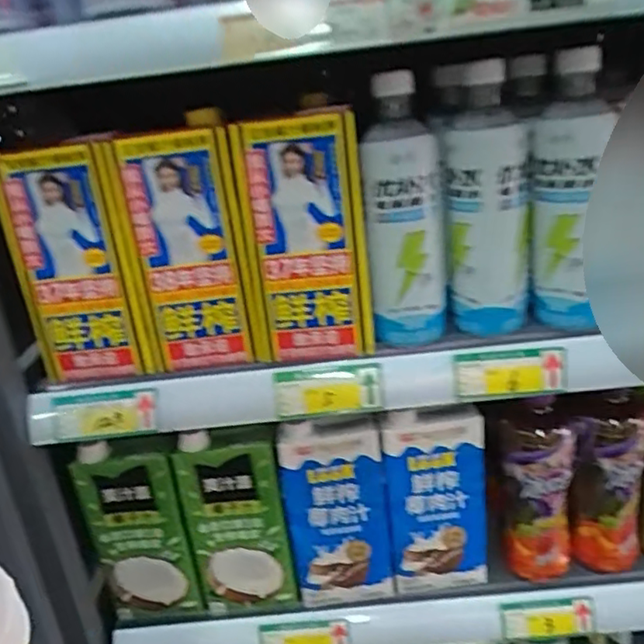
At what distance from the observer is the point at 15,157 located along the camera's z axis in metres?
0.454

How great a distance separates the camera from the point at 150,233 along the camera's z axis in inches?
18.97

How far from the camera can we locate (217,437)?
1.899 ft

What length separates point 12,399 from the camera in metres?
0.505

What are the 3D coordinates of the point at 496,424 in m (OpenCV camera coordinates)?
(0.178, 0.105, 0.615)

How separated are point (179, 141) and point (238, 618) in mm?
481

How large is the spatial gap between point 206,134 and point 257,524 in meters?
0.372

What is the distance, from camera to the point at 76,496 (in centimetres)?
57.6

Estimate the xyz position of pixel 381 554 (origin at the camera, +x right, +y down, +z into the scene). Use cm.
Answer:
(6.1, 23.7, 61.6)

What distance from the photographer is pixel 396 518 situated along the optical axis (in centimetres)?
60.6

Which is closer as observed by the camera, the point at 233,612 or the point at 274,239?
the point at 274,239

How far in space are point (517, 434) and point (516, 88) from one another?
310 mm

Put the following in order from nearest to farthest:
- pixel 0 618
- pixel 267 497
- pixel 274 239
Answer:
1. pixel 0 618
2. pixel 274 239
3. pixel 267 497

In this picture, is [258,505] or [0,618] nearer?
[0,618]

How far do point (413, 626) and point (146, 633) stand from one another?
28.0 cm

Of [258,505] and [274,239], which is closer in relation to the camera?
[274,239]

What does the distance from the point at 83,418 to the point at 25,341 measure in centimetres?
8.0

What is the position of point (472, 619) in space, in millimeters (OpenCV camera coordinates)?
(157, 309, 626)

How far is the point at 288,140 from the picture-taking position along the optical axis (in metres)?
0.451

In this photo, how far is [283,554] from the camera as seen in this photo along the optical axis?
613mm

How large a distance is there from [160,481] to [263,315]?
0.657 feet

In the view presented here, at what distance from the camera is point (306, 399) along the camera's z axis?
51.5 centimetres

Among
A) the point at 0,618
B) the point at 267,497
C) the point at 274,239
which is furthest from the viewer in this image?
the point at 267,497
